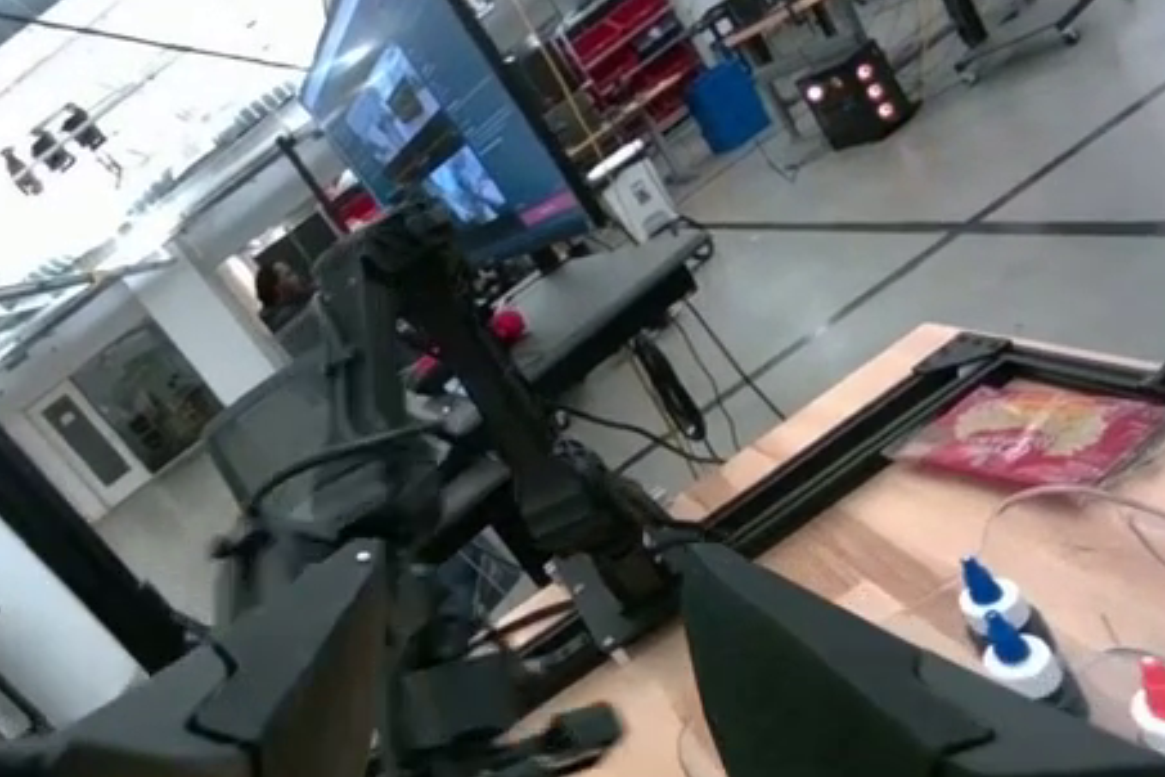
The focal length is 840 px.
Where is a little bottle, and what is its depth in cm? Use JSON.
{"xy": [1019, 662], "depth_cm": 37.4}
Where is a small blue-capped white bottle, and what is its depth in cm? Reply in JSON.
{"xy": [991, 595], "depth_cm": 40.9}
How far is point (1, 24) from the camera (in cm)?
338.4
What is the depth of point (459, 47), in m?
0.950
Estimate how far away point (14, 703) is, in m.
3.856
